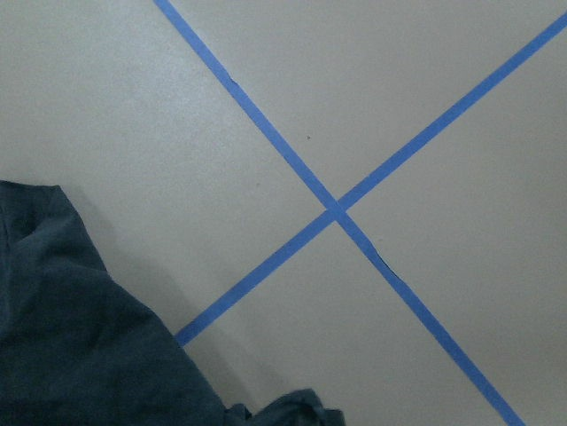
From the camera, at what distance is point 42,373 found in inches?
9.91

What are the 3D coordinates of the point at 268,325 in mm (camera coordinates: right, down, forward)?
(-11, 80, 289)

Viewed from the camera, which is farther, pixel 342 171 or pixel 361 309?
pixel 342 171

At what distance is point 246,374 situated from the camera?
281 mm

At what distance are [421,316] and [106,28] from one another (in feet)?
1.09

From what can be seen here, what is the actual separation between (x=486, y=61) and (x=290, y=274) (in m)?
0.24

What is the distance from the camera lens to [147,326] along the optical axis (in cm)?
26.6

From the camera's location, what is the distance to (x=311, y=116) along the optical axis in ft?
1.07

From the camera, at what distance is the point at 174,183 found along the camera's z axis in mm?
307

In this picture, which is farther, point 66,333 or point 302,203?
point 302,203

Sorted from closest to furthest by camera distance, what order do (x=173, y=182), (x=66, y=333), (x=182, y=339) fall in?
(x=66, y=333) → (x=182, y=339) → (x=173, y=182)

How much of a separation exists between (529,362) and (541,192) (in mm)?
131

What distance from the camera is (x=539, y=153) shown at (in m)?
0.33

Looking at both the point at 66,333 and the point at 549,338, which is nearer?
the point at 66,333

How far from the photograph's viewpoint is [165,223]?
0.30 m

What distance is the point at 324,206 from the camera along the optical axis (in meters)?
0.31

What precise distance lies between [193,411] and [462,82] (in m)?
0.32

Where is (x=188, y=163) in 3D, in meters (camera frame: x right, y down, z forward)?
(-0.073, -0.036, 0.311)

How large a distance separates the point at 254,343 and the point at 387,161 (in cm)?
16.9

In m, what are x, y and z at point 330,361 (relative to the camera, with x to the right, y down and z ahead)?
(0.032, 0.105, 0.286)

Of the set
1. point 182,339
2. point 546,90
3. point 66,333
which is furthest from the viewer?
point 546,90

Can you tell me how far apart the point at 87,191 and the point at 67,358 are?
117 millimetres

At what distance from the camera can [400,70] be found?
33.9 cm
